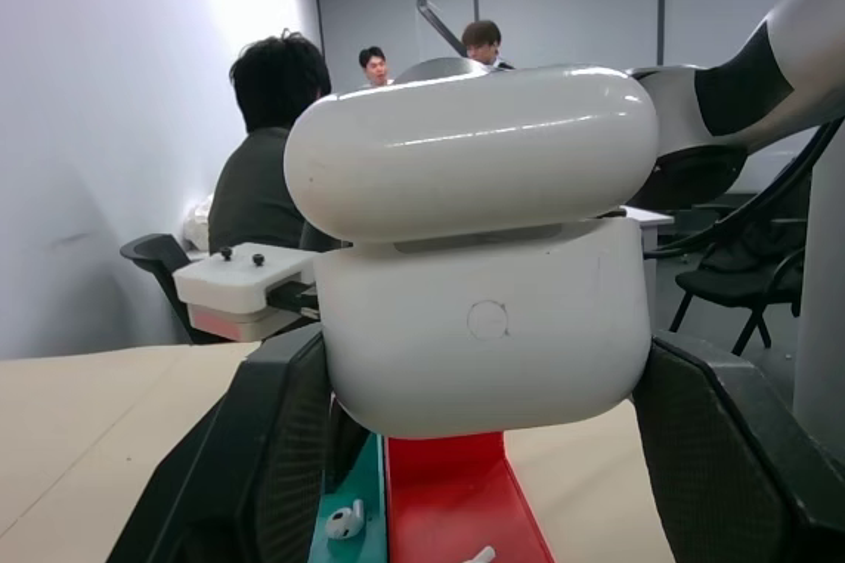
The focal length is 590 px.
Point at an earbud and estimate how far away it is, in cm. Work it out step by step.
Position in the image: (346, 522)
Edges: (327, 533), (363, 513)
Apparent span = √((363 - 327)² + (533 - 513)²) = 41 px
Actual span ≈ 2.3 cm
Depth = focal length · actual span / apparent span = 590 · 2.3 / 41 = 33.1 cm
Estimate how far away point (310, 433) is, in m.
0.082
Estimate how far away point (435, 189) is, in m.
0.077
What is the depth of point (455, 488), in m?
0.385
